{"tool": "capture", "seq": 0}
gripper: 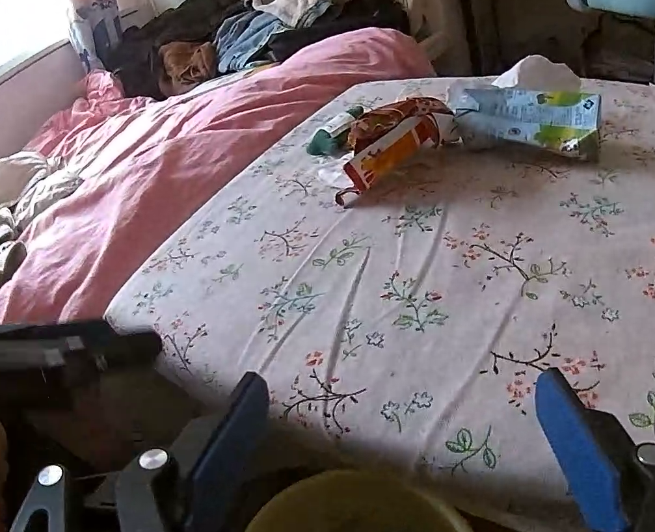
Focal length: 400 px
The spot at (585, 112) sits 243 millimeters from the camera.
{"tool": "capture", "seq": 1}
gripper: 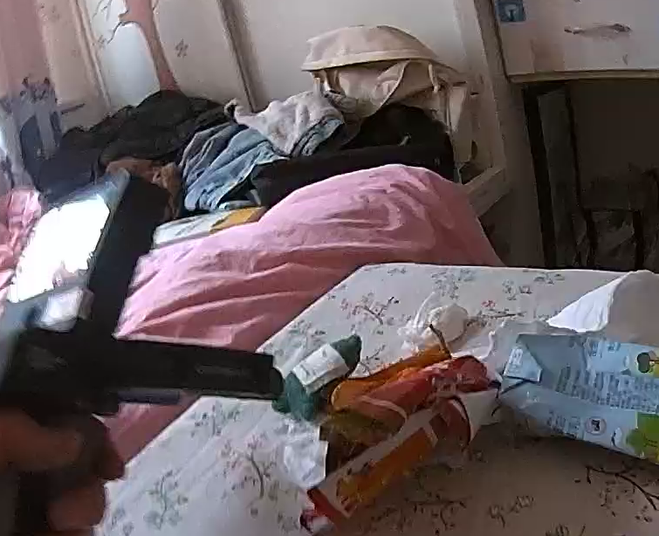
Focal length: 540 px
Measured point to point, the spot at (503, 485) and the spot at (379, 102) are 902 millimeters apart.
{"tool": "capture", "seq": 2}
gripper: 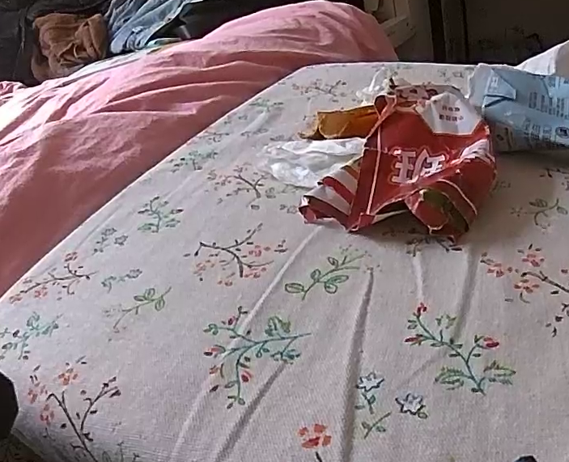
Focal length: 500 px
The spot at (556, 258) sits 199 millimeters from the camera.
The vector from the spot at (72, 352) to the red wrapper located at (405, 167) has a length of 194 millimeters.
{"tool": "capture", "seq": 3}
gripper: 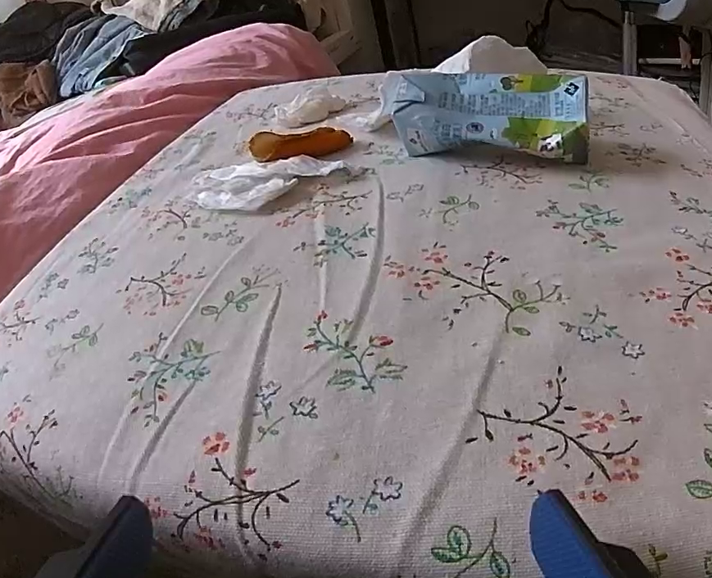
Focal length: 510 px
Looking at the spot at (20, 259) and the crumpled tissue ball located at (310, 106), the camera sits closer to the spot at (20, 259).
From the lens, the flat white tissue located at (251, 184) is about 329 millimeters away.
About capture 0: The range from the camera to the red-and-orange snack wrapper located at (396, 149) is 286 millimeters.
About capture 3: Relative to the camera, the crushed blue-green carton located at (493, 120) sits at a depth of 291 millimeters.
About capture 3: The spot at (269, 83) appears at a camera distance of 615 millimeters.
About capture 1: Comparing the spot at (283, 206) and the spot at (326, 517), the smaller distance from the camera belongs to the spot at (326, 517).
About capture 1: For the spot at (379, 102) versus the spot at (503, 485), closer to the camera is the spot at (503, 485).
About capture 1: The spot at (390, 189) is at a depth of 705 millimeters.
